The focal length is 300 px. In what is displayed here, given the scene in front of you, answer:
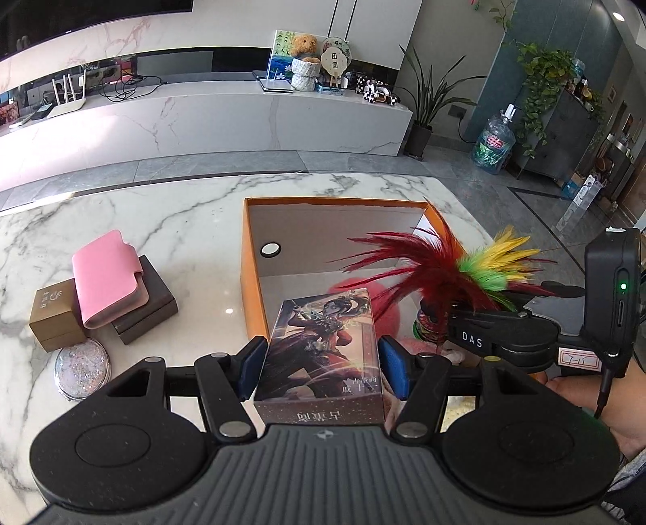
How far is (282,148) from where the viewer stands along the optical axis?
4.622 ft

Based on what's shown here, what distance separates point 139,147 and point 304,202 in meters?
1.27

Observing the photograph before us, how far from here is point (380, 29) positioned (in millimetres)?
1232

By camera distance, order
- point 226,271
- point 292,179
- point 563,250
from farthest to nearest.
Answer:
1. point 563,250
2. point 292,179
3. point 226,271

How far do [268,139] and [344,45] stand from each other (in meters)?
0.66

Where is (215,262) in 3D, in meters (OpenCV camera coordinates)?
(-0.134, -0.008, 0.355)

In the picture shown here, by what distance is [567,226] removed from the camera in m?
1.86

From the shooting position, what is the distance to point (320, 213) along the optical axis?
0.30 metres

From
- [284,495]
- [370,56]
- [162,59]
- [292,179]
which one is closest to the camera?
[284,495]

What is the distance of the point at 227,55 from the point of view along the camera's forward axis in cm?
117.9

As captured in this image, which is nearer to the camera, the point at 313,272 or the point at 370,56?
the point at 313,272

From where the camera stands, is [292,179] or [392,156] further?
[392,156]

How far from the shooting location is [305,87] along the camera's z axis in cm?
127.3

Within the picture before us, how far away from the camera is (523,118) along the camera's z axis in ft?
5.94

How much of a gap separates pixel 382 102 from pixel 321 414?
1.66m

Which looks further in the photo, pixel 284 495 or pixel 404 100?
pixel 404 100

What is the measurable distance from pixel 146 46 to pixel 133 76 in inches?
7.17

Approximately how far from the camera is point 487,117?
1.91m

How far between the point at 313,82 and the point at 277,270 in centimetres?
130.0

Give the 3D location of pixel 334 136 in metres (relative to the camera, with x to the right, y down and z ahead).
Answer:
(0.055, -0.686, 1.447)

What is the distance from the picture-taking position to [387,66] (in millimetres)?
1436

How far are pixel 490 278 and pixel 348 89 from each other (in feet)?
5.27

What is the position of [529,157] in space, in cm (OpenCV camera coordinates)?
(170.9, -93.2, 195.9)
